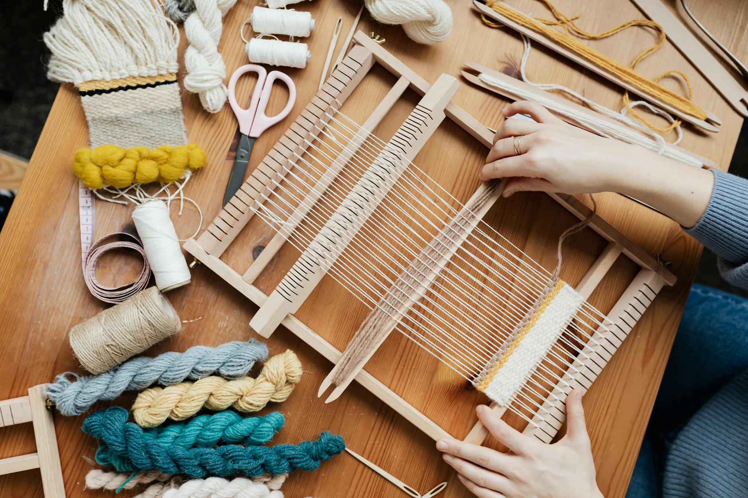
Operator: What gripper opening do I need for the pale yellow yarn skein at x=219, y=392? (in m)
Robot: About 0.034 m
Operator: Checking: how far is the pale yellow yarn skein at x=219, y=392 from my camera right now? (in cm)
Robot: About 61.4 cm
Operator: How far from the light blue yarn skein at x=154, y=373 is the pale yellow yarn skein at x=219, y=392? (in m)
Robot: About 0.068 m
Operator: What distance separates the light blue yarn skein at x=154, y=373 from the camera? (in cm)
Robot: About 61.7 cm
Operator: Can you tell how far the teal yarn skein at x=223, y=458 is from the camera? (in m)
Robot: About 0.610 m
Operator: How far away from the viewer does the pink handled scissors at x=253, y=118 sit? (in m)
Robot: About 0.668 m
